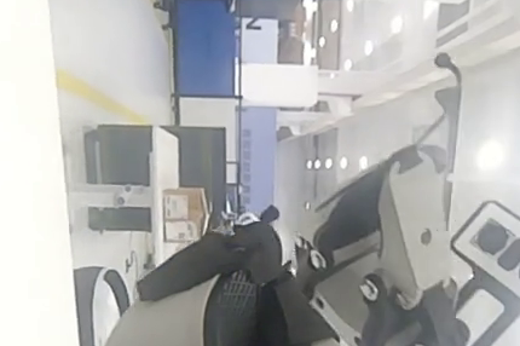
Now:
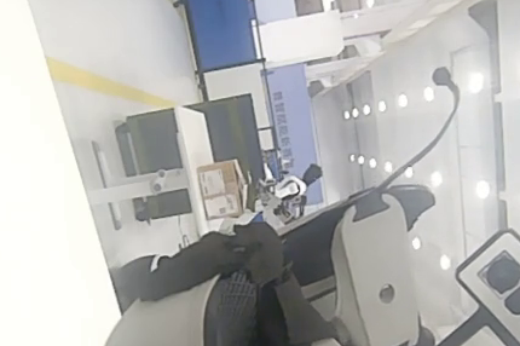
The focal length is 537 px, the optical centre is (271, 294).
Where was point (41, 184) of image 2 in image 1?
[32, 185]
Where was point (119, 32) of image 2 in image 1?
[105, 41]
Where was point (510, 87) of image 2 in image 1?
[463, 170]
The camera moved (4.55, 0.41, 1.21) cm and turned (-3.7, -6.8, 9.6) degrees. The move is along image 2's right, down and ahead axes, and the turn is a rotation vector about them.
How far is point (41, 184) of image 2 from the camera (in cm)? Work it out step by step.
Match in image 1: (32, 185)
Lens distortion: small
Without the rotation = (32, 185) rotated by (3.7, 6.8, -9.6) degrees = (85, 189)
Disparity in x = 85 - 41 = 44 px
Pixels from centre = 85 - 271 = -186 px
Depth = (focal length * move right - pixels from centre * move ahead) / disparity = (537 * 4.55 - (-186) * 1.21) / 44 = (2443.35 - (-225.06)) / 44 = 2668.41 / 44 = 60.6 cm
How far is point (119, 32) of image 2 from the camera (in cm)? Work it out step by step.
Match in image 1: (105, 41)
Lens distortion: small
Without the rotation = (105, 41) rotated by (3.7, 6.8, -9.6) degrees = (126, 33)
Disparity in x = 126 - 119 = 7 px, too small to triangulate
Depth ~ 351.8 cm
